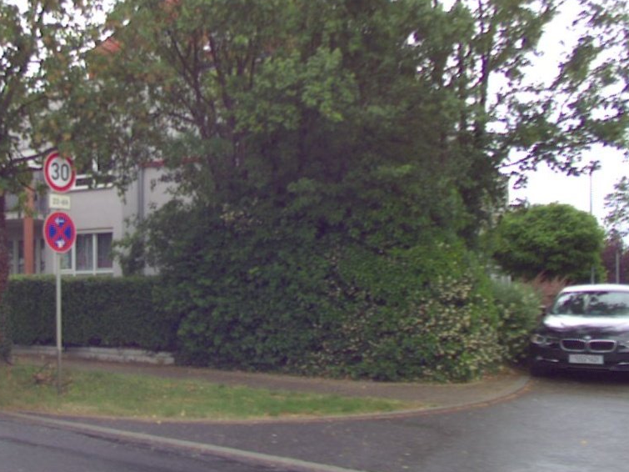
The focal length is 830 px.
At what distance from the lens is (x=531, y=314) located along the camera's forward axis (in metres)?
14.8

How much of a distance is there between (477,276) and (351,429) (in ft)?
14.3

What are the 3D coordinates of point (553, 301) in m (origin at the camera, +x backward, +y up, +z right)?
(-15.90, -1.15, 4.07)

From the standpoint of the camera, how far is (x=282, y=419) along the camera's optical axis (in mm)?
10565

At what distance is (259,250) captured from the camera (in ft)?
46.0

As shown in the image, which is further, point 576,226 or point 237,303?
point 576,226

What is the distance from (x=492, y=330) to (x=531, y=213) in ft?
14.4

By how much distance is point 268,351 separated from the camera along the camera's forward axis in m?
14.5

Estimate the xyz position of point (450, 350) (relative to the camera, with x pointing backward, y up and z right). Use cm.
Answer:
(-1334, -170, 199)

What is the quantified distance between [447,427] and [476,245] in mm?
6069

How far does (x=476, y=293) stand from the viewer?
1363 centimetres

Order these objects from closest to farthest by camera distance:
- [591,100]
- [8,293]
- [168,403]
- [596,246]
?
[8,293], [168,403], [591,100], [596,246]

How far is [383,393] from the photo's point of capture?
13502 mm

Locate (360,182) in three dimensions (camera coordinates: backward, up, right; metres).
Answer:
(-13.12, 0.79, 0.65)

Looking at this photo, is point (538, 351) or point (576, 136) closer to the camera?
point (538, 351)

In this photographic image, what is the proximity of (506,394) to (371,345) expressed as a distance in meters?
2.05

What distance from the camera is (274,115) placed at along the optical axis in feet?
41.1

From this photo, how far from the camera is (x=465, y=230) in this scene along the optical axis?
14.5 meters

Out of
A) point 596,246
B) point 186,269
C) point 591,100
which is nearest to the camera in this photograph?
point 186,269

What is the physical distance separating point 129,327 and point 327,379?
4347 millimetres

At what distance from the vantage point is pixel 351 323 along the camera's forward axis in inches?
544

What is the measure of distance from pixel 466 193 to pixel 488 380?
2.89 meters

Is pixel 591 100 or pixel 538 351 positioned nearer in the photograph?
pixel 538 351
